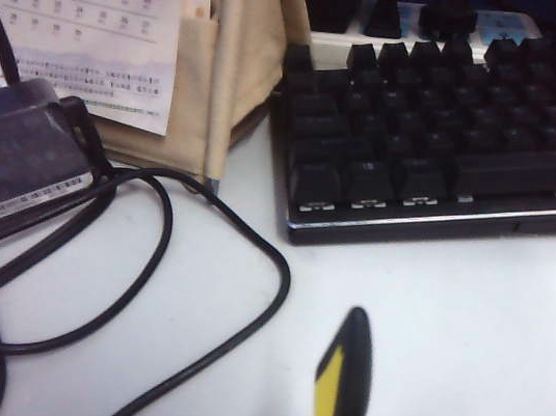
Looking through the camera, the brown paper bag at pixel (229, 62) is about 220 millimeters away.
